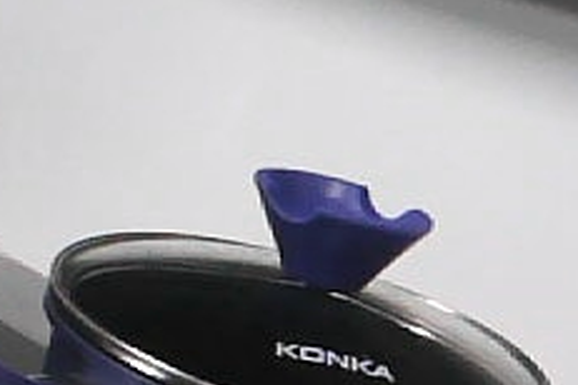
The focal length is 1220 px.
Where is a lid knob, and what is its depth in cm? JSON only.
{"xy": [336, 228], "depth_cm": 35.4}
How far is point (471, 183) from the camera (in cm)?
67.9
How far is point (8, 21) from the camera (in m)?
0.910
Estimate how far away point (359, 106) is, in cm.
72.3
